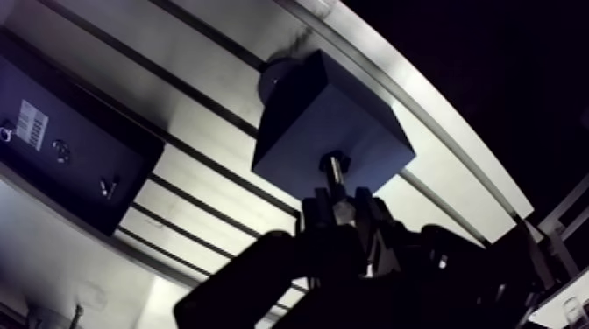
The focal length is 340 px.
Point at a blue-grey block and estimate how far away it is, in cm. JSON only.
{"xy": [329, 127], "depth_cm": 18.9}
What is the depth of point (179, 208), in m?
0.328
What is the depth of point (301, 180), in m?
0.212
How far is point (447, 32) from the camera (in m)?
1.065
